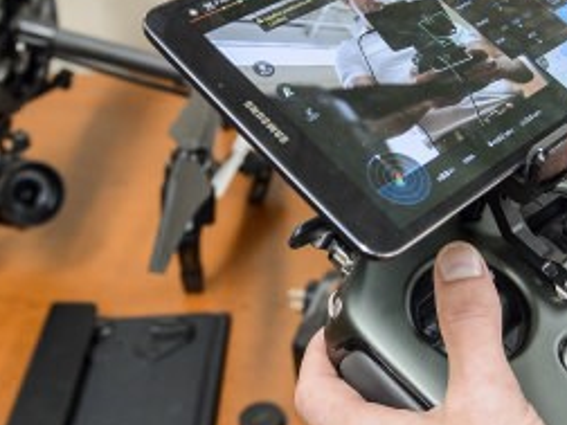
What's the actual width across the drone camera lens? about 42 mm
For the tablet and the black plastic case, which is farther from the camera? the black plastic case
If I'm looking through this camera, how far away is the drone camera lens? about 918 mm
